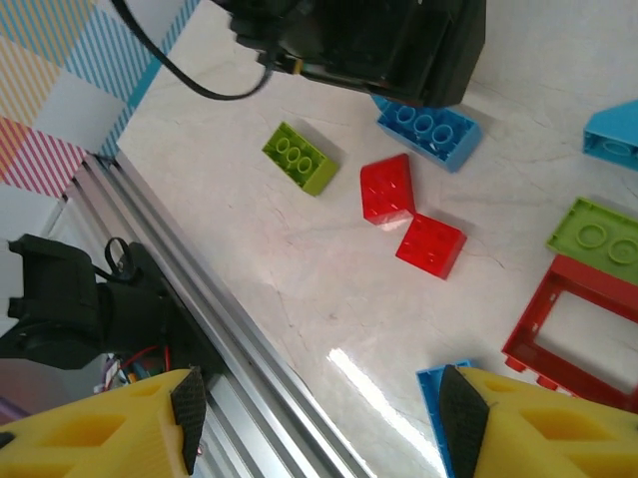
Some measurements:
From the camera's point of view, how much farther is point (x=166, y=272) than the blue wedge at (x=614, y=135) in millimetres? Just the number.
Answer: 211
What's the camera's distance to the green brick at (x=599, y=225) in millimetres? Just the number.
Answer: 207
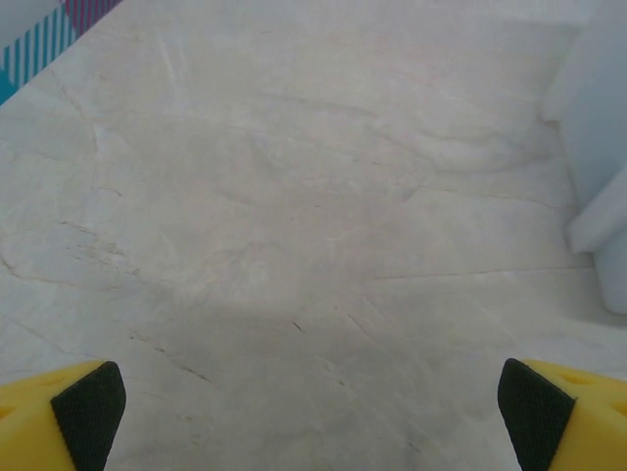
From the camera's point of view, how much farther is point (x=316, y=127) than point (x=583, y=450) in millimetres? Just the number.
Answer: 158
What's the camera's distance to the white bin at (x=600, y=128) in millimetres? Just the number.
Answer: 172
